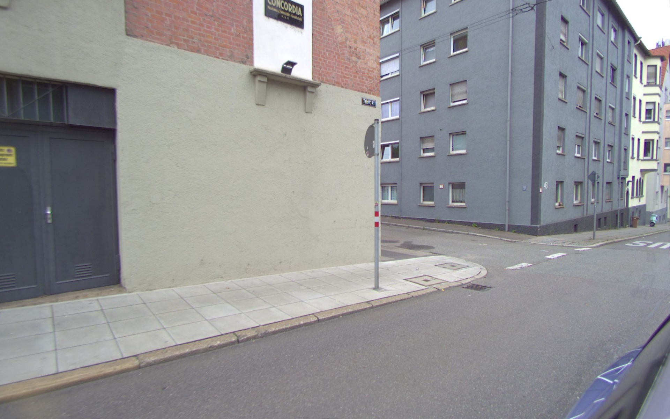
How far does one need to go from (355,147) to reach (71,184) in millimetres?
5459

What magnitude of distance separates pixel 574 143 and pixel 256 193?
1914 centimetres

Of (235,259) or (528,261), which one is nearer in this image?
(235,259)

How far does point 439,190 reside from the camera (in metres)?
20.0

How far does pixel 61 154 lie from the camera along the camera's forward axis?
4.85m

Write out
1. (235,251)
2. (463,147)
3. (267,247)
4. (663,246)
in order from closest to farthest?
1. (235,251)
2. (267,247)
3. (663,246)
4. (463,147)

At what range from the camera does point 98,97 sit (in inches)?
195

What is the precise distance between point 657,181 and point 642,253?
117 ft

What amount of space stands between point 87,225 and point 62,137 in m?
1.22

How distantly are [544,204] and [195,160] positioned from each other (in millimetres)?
15962

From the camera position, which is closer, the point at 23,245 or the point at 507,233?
the point at 23,245

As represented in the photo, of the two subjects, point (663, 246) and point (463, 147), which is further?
point (463, 147)

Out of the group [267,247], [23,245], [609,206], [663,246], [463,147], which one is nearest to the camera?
[23,245]

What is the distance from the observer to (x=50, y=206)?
15.7ft

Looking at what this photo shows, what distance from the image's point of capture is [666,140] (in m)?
39.3

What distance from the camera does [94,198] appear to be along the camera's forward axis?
201 inches

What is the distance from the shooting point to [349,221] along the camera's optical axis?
8.10 m

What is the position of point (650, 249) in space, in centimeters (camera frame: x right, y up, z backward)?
(1216, -160, -1314)

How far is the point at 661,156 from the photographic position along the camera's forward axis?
32654 millimetres

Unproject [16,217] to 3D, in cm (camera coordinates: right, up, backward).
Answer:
(-415, -16, -457)

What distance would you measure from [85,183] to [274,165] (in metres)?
3.05

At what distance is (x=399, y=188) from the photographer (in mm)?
22164

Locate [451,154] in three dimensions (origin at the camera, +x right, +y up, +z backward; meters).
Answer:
(6.71, 2.72, -19.26)
